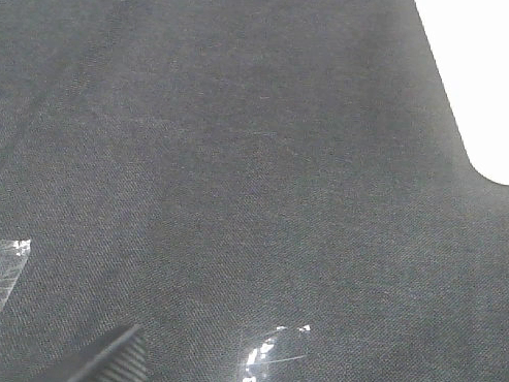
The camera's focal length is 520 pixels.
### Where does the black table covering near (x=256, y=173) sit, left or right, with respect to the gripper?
left

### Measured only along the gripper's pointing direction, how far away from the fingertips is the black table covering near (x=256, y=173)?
approx. 0.309 meters

